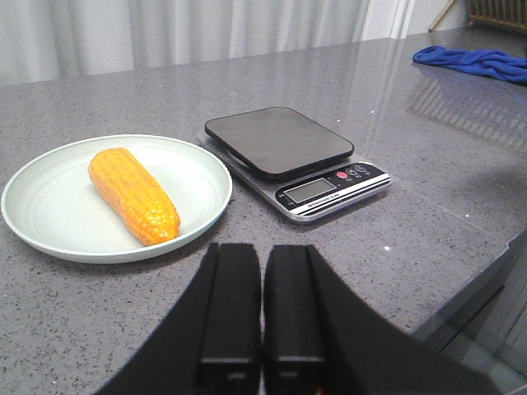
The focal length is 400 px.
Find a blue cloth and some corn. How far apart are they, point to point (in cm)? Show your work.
Blue cloth: pixel (492, 63), depth ≈ 92.9 cm
Corn: pixel (128, 188), depth ≈ 35.2 cm
Gap across the image ≈ 69.4 cm
Depth gap = 92.9 − 35.2 = 57.7 cm
Distance = √(gap across the image² + depth gap²) = √(69.4² + 57.7²) = 90.3 cm
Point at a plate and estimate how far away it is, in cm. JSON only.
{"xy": [53, 207], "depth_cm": 37.4}
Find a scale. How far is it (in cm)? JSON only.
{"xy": [302, 168], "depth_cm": 42.3}
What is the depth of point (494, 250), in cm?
38.6
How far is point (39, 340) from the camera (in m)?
0.26
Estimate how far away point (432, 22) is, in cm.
133.7
